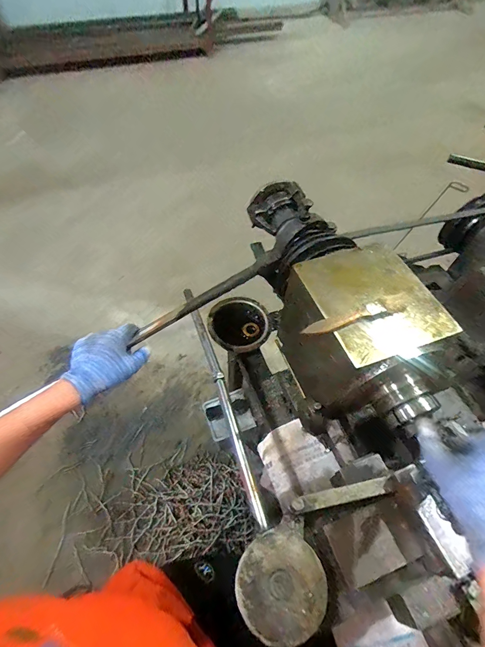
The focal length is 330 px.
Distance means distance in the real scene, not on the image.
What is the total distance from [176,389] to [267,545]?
1120mm

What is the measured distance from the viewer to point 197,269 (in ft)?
6.169

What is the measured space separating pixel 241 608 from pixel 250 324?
1.585ft

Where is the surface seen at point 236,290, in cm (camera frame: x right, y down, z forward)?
(-1.3, -7.4, 73.9)

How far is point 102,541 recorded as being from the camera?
112.6 cm

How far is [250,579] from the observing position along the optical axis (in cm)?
37.4

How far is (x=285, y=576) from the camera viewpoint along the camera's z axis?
1.230 feet

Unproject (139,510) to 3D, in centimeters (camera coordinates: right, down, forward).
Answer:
(-36.0, 65.8, 117.6)

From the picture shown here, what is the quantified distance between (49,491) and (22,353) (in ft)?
2.699

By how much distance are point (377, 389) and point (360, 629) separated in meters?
0.347

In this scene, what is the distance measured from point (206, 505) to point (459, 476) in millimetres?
1053

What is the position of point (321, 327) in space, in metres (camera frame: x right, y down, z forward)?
(0.096, 0.004, 0.404)

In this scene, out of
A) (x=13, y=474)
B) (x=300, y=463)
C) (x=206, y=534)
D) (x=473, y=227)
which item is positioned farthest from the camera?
(x=13, y=474)

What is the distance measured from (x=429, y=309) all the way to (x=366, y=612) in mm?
436

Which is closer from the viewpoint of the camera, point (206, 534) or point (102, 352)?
point (102, 352)

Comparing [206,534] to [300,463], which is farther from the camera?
[206,534]

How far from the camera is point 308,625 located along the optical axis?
0.349 meters

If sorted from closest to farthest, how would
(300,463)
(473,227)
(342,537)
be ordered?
(342,537), (300,463), (473,227)

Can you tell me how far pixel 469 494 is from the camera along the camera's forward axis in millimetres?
281

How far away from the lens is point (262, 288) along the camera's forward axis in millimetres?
762

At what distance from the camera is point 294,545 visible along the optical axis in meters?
0.392

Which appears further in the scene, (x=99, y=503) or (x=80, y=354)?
(x=99, y=503)

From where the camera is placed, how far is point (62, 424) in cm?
135.4
